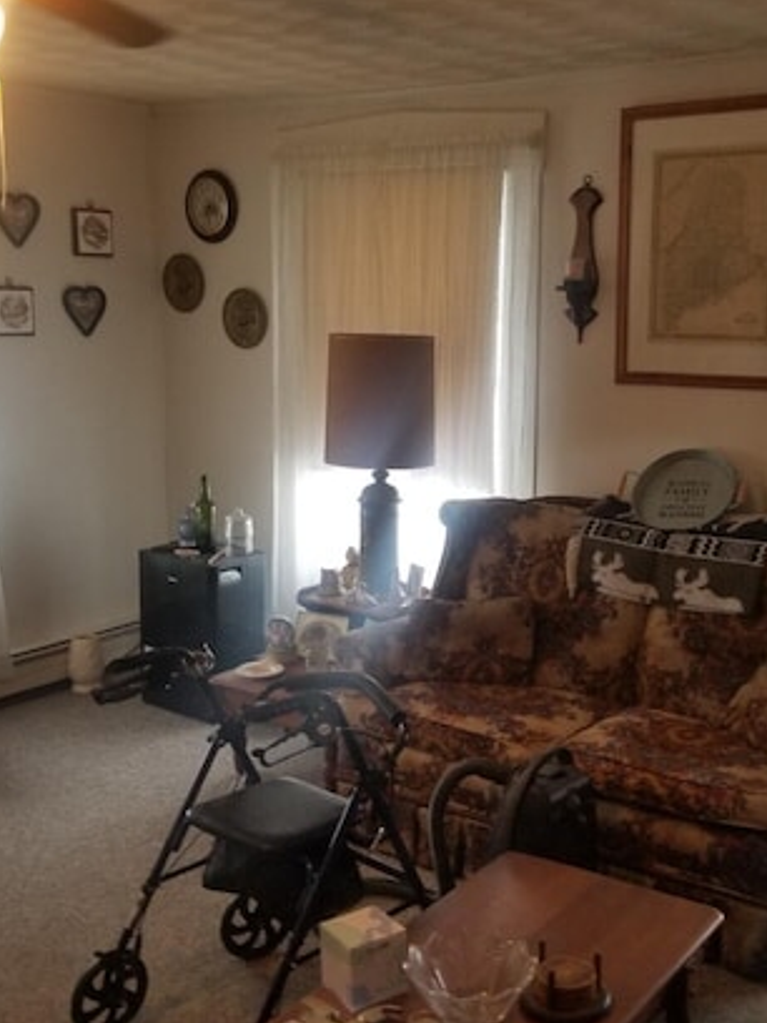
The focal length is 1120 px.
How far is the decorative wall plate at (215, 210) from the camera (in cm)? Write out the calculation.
Edges: (211, 167), (211, 244)
Real size ≈ 34.9 cm
Size in the image = 244 - 167 = 77 px
Depth = focal length · real size / size in the image = 1120 · 34.9 / 77 = 507.6 cm
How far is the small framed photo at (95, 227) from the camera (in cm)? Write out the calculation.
Edges: (92, 204), (92, 257)
Real size ≈ 23.6 cm
Size in the image = 257 - 204 = 53 px
Depth = focal length · real size / size in the image = 1120 · 23.6 / 53 = 498.7 cm
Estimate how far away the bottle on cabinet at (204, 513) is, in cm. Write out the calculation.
Edges: (204, 474), (203, 552)
Real size ≈ 33.9 cm
Size in the image = √((204 - 203)² + (552 - 474)²) = 78 px
Depth = focal length · real size / size in the image = 1120 · 33.9 / 78 = 486.8 cm
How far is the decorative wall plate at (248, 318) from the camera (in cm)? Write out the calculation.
Edges: (245, 287), (245, 350)
Real size ≈ 28.7 cm
Size in the image = 350 - 287 = 63 px
Depth = focal length · real size / size in the image = 1120 · 28.7 / 63 = 510.2 cm
